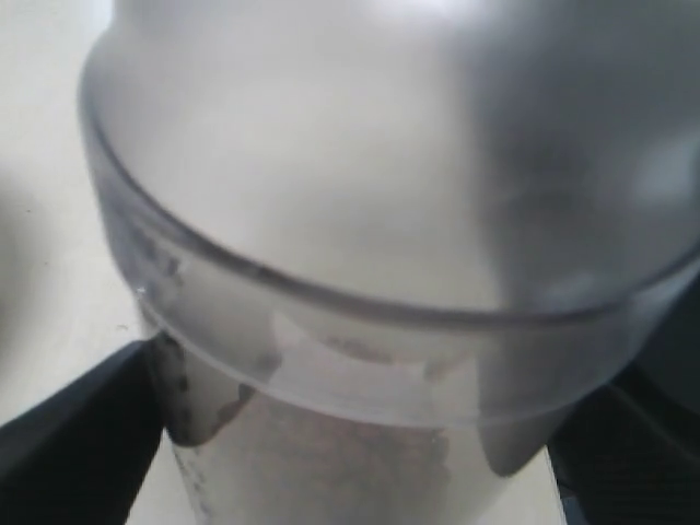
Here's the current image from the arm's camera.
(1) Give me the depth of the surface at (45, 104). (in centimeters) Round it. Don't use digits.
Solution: Thirty-one centimetres.
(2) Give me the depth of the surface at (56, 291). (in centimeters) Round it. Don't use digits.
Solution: Twenty-three centimetres.
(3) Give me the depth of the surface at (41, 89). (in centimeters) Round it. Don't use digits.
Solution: Thirty-two centimetres.
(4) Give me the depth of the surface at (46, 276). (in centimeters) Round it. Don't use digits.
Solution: Twenty-three centimetres.
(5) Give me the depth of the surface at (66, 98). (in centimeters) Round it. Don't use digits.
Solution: Thirty-two centimetres.
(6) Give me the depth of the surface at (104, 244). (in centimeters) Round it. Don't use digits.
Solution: Twenty-five centimetres.
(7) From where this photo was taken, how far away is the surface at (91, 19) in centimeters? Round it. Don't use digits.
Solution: Thirty-nine centimetres.
